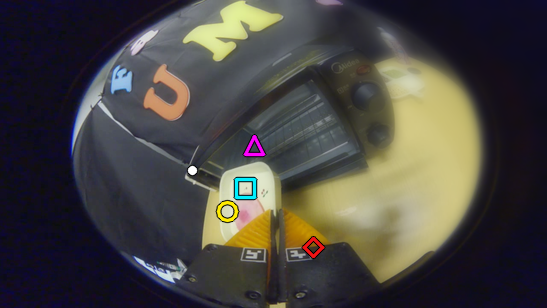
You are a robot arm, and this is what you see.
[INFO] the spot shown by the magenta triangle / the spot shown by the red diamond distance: 34.1 cm.
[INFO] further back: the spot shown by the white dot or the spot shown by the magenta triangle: The spot shown by the magenta triangle.
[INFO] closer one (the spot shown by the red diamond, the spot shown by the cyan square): The spot shown by the red diamond.
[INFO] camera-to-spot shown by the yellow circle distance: 20.8 cm.
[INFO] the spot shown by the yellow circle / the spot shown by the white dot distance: 10.9 cm.
